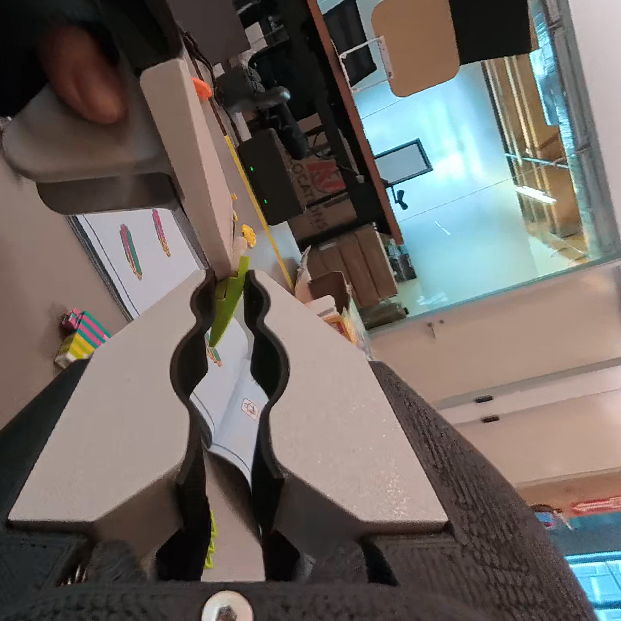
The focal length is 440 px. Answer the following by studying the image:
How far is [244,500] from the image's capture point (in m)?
0.322

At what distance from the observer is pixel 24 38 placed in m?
0.108

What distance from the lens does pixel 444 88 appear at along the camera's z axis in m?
3.744

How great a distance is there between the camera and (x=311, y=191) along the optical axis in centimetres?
416.8

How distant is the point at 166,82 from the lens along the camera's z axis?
12.0cm

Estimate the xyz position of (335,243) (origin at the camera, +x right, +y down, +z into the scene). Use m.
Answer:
(0.183, -0.631, 4.292)

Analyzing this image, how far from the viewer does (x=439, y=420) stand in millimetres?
86

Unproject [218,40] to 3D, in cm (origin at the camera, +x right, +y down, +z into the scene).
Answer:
(-14.5, -40.8, 65.7)

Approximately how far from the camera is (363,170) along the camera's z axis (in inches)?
73.61

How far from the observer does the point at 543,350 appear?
14.759 feet

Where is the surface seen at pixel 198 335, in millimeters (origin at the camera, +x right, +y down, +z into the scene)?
(-28, 6, 105)

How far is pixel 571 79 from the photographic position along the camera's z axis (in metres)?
3.687

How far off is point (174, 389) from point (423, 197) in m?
4.205
